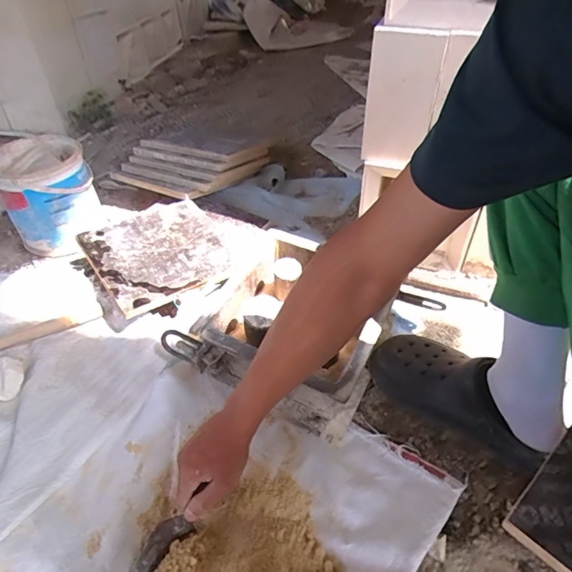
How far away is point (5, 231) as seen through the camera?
92.7cm

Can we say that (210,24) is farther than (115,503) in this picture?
Yes

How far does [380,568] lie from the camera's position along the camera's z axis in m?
0.470

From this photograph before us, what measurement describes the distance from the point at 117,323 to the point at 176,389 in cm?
17.9

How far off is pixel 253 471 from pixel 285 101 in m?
1.370

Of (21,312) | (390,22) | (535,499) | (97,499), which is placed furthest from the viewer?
(21,312)

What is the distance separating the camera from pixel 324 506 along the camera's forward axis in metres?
0.537

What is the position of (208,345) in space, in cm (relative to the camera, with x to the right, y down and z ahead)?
(-11.2, 8.6, 61.8)

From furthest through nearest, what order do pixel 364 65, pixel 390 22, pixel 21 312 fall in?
pixel 364 65 > pixel 21 312 > pixel 390 22

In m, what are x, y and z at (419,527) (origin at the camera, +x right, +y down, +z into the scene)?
(0.154, 0.278, 0.491)

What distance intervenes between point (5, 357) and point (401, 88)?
28.56 inches

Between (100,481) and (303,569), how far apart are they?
28.1 centimetres

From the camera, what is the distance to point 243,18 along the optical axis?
238.1 centimetres

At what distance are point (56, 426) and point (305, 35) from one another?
2.273m

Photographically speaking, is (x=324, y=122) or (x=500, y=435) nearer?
(x=500, y=435)

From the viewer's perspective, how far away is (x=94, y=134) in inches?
51.81

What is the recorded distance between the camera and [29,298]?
753 mm

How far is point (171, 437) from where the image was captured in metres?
0.603

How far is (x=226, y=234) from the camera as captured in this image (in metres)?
0.863

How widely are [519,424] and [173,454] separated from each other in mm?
450

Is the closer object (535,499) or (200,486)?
(535,499)

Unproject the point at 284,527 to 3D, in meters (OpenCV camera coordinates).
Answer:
(-0.001, 0.291, 0.513)

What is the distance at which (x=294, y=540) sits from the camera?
0.500m
